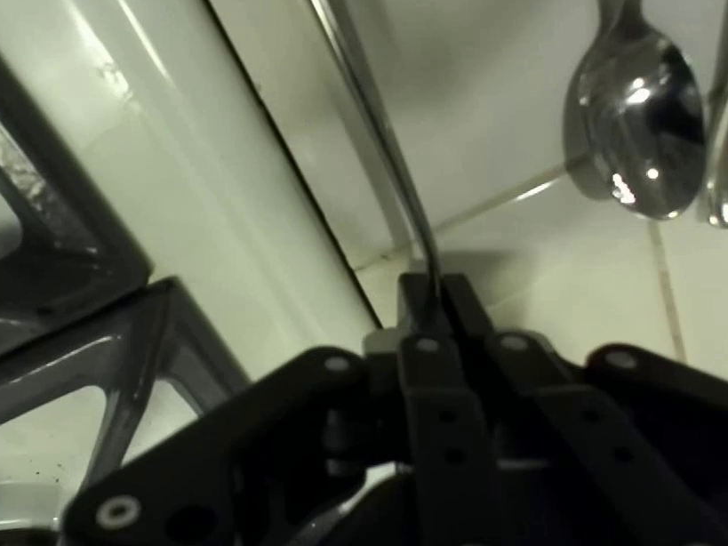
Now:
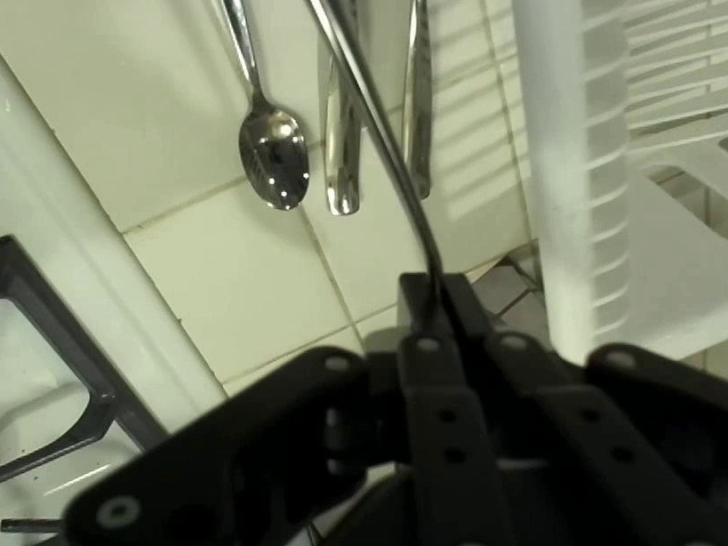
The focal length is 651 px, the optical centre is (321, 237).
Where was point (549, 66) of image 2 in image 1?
out of view
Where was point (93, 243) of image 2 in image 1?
[305, 287]
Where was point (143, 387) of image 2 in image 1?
hidden
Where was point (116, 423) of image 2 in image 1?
out of view
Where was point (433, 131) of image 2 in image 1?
out of view
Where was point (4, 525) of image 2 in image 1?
out of view
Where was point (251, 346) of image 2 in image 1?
hidden
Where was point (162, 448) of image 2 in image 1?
on the gripper
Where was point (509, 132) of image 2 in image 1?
out of view
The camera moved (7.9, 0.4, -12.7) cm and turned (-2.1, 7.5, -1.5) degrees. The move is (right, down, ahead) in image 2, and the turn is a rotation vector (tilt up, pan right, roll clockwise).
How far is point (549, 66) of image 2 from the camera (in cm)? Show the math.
In image 1: out of view, so can't triangulate
Depth ≈ 18.4 cm
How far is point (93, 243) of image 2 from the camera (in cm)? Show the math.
In image 1: (305, 287)
Lens distortion: small
With the camera's turn undone = (305, 287) rotated by (2.1, -7.5, 1.5) degrees = (218, 262)
Disparity in x = 218 − 93 = 125 px
Pixels from centre = 218 − 321 = -103 px
Depth = (focal length × move right − pixels from centre × move ahead) / disparity = (651 × 7.9 − (-103) × (-12.7)) / 125 = (5142.9 − 1308.1) / 125 = 3834.8 / 125 = 30.7 cm
